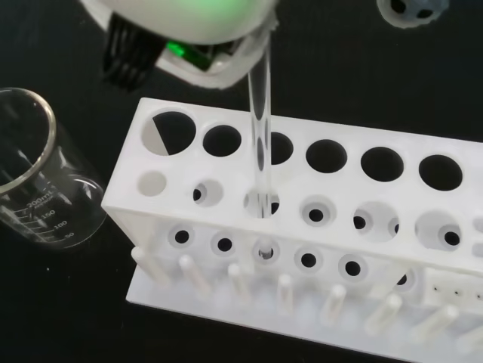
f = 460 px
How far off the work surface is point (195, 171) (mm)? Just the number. 87
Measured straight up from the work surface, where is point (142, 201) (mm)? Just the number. 87
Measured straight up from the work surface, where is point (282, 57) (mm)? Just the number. 0
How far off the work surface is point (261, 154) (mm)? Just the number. 112
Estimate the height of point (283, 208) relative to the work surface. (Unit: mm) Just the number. 88
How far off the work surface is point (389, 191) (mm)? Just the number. 88
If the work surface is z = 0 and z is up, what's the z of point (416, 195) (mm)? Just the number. 88
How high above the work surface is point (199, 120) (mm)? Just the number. 86
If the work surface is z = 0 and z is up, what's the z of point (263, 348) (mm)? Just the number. 0
